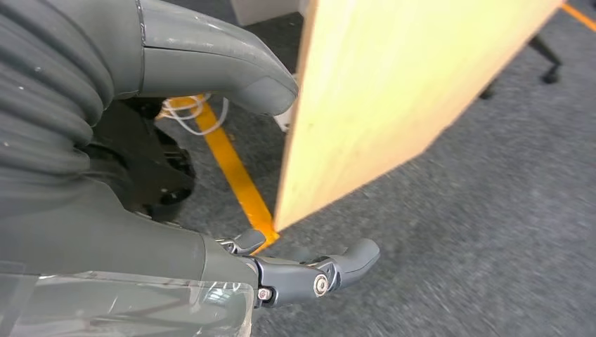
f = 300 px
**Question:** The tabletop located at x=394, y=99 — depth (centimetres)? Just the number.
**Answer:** 50.7

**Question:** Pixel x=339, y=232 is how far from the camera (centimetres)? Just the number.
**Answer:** 84.9

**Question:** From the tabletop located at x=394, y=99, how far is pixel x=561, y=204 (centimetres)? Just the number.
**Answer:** 89.1

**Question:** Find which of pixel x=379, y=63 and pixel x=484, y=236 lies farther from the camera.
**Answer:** pixel x=484, y=236

